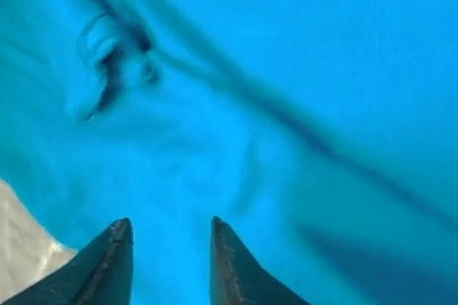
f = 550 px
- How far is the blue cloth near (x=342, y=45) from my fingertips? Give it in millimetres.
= 68
